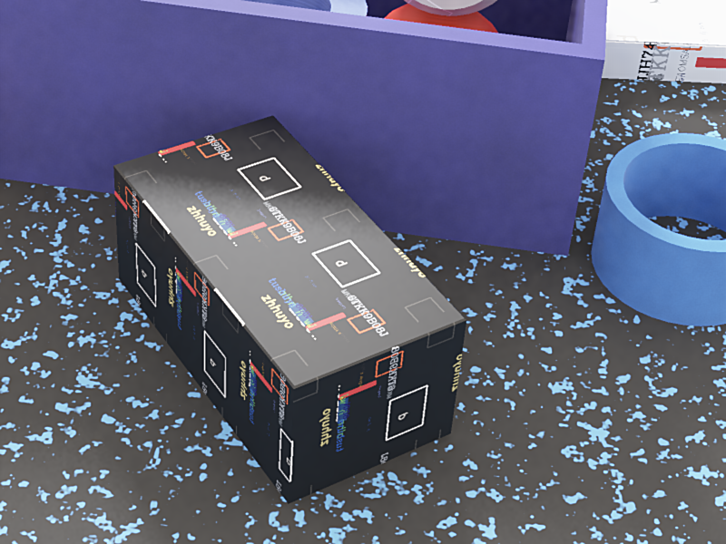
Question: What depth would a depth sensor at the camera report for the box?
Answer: 70.3cm

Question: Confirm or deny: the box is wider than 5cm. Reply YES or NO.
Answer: YES

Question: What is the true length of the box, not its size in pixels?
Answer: 17.9cm

